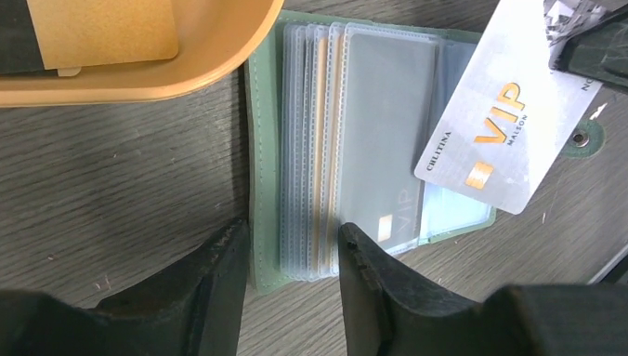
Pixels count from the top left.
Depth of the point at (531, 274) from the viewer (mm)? 296 mm
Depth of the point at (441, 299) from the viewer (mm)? 76 mm
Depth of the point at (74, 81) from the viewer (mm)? 94 mm
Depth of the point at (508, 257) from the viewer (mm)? 271 mm
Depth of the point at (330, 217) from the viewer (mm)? 150 mm
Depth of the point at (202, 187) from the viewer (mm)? 138 mm
